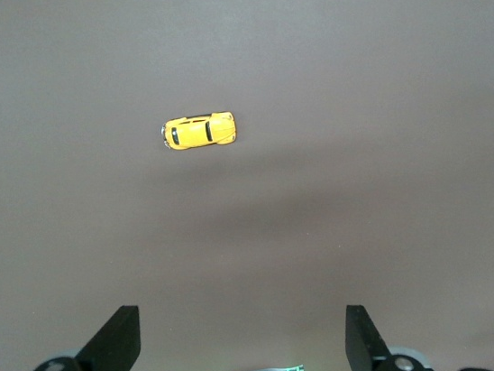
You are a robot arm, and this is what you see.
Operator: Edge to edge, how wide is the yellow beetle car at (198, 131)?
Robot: I'd say 0.044 m.
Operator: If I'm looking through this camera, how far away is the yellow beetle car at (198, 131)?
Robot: The depth is 0.509 m.
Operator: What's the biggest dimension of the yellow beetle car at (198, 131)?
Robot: 0.110 m end to end.
